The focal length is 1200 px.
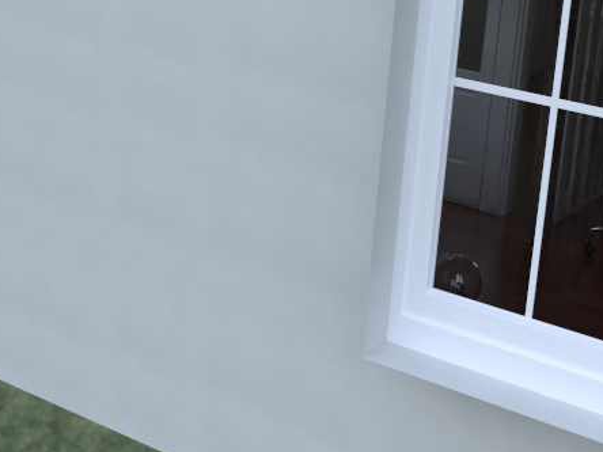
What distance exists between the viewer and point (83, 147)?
389 cm

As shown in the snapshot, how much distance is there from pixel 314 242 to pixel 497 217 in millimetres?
3027

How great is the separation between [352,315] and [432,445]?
413 mm

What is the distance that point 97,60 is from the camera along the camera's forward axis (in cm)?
377

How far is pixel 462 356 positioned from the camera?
3.13 m

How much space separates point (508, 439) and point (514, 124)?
10.4 ft

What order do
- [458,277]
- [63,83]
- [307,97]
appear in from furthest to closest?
1. [458,277]
2. [63,83]
3. [307,97]

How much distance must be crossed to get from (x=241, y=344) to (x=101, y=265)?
58 cm

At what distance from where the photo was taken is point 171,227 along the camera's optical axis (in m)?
3.76

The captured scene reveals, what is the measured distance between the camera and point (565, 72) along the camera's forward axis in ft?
18.9

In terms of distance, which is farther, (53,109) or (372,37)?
(53,109)

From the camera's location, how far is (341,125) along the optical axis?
10.9ft

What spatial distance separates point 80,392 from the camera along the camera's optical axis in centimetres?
417

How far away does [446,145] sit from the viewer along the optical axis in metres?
3.04

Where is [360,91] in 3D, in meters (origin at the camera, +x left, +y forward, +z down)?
(-0.16, 3.26, -0.36)

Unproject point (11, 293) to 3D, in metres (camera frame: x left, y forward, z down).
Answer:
(0.99, 4.25, 0.23)

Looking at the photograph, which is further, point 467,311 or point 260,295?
point 260,295

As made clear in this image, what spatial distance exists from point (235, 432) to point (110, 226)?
2.47ft

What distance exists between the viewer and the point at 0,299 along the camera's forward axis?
14.1 feet

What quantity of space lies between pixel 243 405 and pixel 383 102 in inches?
43.1

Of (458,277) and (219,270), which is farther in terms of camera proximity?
(458,277)

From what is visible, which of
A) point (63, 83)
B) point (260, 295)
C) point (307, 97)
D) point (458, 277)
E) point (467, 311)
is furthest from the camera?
point (458, 277)

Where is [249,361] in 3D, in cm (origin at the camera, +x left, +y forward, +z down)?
(15, 372, 40)
